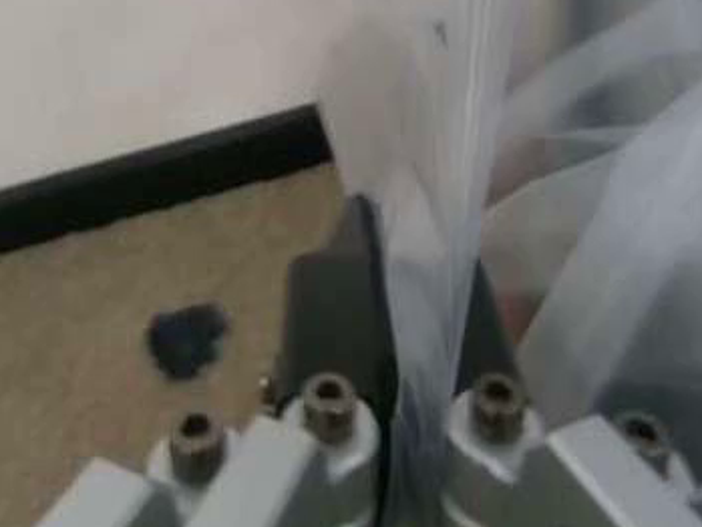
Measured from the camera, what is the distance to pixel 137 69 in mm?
458

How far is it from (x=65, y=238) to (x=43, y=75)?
12.1cm

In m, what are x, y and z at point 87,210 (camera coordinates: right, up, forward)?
(-0.212, 0.032, 0.516)

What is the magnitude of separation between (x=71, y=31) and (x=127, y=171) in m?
0.104

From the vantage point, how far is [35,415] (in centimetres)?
45.2

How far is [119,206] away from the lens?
1.719 feet

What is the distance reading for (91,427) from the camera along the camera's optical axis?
1.478ft

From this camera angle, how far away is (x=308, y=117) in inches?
20.94

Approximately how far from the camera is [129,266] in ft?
1.683

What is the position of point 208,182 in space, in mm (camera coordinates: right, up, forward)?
(-118, 50, 537)

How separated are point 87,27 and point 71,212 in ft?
0.434

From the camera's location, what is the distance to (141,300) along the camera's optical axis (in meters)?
0.500

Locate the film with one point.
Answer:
(644, 151)

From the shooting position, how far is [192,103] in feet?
1.613

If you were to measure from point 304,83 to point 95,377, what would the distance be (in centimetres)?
23.0
